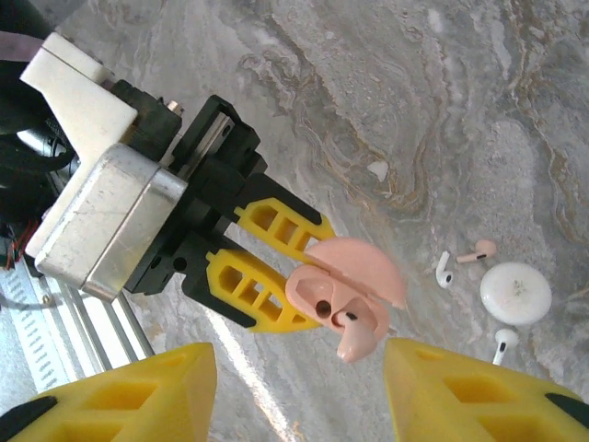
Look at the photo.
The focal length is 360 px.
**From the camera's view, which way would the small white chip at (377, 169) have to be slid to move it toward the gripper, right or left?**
left

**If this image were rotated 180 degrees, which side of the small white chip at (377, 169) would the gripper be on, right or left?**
right

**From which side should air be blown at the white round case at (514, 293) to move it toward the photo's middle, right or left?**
right

